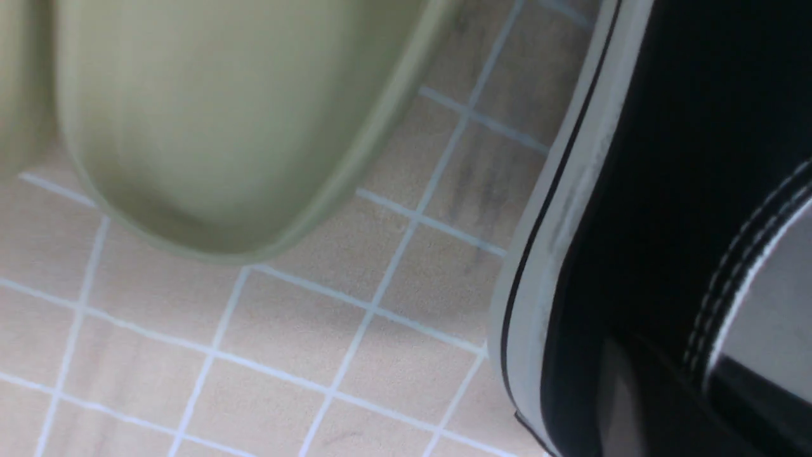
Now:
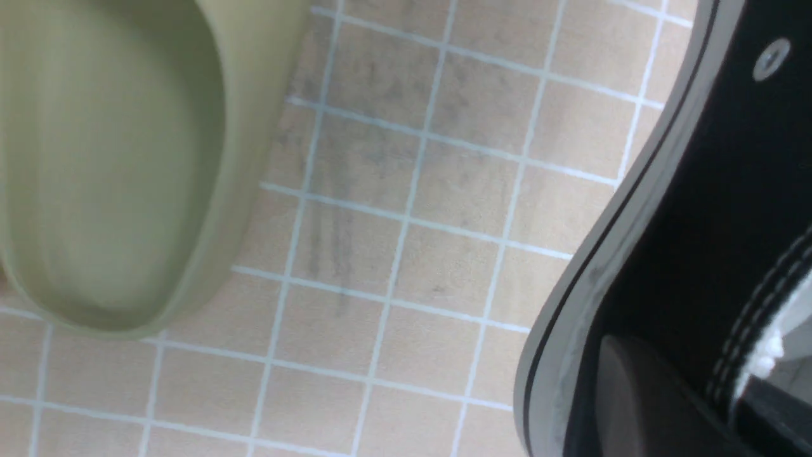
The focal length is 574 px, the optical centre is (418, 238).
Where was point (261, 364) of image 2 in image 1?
[362, 310]
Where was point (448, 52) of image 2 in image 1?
out of view
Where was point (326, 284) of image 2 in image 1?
[463, 232]
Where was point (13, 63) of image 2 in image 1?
out of view
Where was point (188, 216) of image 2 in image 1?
[327, 118]
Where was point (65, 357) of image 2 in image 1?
[122, 258]
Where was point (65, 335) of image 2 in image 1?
[126, 231]
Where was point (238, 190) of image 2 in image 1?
[407, 98]
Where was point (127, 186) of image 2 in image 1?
[250, 57]
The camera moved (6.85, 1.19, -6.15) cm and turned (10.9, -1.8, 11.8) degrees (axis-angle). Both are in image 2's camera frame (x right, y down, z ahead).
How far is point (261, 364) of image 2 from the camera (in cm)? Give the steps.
Match in image 1: (362, 310)
Lens distortion: small
With the camera's turn undone = (362, 310) rotated by (-10.9, 1.8, -11.8) degrees = (406, 433)
Shift in x = 406 − 261 = 145 px
Pixels from centre = 406 − 418 = -12 px
Depth = (focal length × move right − pixels from centre × move ahead) ÷ shift = (574 × 6.85 − (-12) × (-6.15)) ÷ 145 = (3931.9 − 73.8) ÷ 145 = 3858.1 ÷ 145 = 26.6 cm
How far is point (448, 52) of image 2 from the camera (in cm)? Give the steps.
Match in image 1: out of view, so can't triangulate
Depth by eye ≈ 26.0 cm
